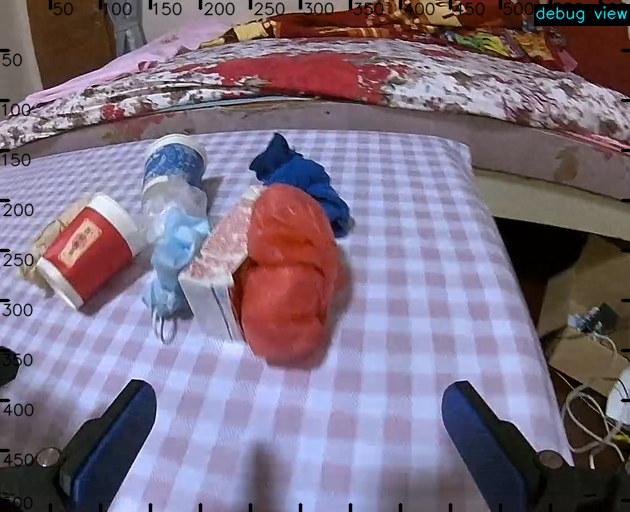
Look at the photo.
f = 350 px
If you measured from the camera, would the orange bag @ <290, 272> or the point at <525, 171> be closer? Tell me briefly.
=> The orange bag @ <290, 272> sits closer.
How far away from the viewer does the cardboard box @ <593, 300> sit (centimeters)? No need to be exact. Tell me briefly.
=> Approximately 70 centimetres.
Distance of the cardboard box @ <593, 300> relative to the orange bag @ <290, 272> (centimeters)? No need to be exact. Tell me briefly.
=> About 92 centimetres.
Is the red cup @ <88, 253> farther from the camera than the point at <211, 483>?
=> yep
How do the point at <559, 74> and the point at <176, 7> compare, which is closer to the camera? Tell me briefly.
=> That's the point at <559, 74>.
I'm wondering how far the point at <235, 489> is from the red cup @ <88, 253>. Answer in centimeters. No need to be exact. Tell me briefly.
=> Around 20 centimetres.
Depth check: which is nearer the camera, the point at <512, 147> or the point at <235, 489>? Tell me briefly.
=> The point at <235, 489> is closest.
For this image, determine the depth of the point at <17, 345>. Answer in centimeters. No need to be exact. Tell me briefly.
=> 20 centimetres or so.
